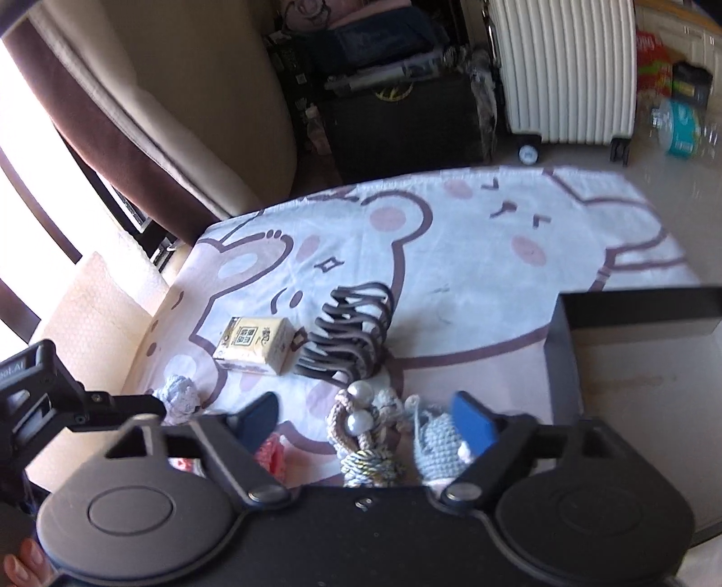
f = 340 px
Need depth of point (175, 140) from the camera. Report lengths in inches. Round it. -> 15 inches
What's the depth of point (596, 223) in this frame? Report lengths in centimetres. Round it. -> 31 centimetres
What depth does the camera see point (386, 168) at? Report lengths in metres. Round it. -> 0.72 metres
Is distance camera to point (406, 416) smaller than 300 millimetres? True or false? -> True
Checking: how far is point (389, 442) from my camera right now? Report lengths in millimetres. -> 240 millimetres
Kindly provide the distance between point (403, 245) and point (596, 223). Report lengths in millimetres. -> 233 millimetres
